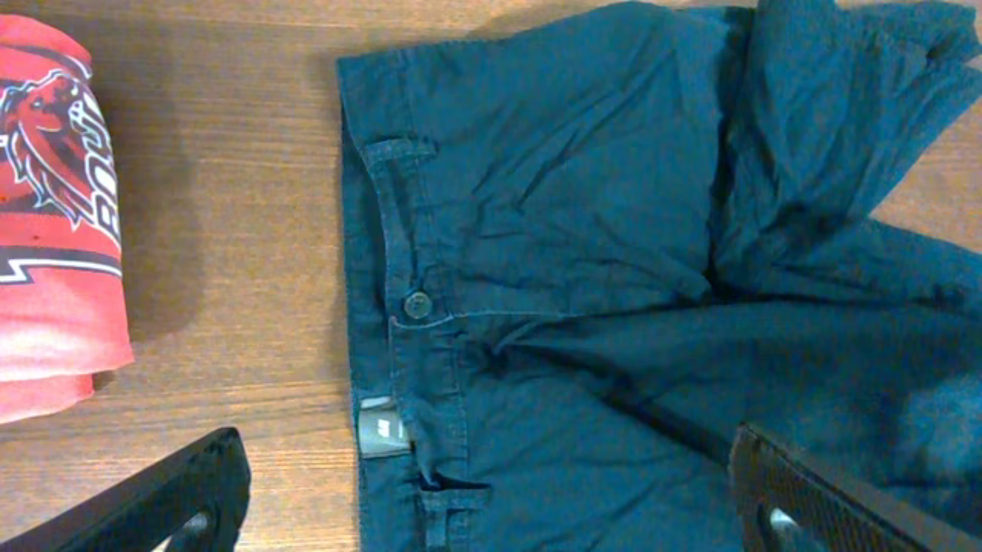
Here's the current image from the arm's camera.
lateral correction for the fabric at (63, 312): left
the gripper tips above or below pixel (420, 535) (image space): above
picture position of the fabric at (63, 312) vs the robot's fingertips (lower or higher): higher
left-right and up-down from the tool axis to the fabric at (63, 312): left by 21.1 cm and down by 5.0 cm
